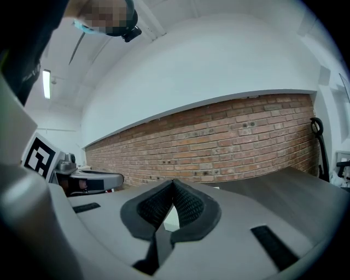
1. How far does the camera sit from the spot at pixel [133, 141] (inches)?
40.6
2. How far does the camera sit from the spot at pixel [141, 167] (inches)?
37.9
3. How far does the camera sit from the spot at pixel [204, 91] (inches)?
22.2
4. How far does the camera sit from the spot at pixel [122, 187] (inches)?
44.7
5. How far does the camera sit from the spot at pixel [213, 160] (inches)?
25.8
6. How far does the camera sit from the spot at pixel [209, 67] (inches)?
21.3
